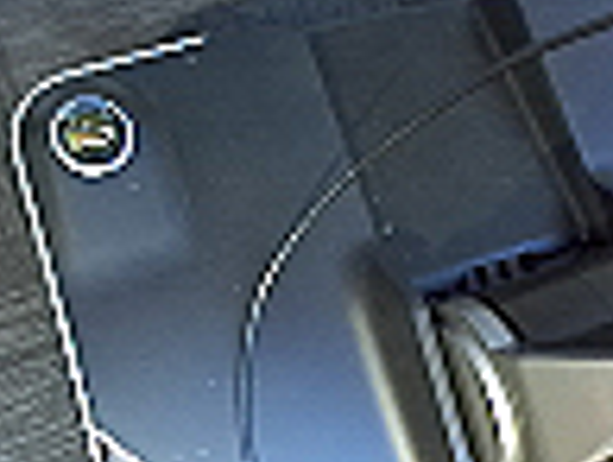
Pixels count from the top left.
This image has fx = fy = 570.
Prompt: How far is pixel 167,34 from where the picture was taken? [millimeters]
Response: It's about 692 millimeters away.

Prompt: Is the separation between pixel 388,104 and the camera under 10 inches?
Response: No.

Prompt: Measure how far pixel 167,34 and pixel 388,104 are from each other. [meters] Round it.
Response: Best guess: 0.33 meters.

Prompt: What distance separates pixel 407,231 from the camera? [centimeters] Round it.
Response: Roughly 45 centimeters.

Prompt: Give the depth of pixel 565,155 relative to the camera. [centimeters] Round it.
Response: I'd estimate 48 centimeters.

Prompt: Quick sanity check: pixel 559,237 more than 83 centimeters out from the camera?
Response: No.

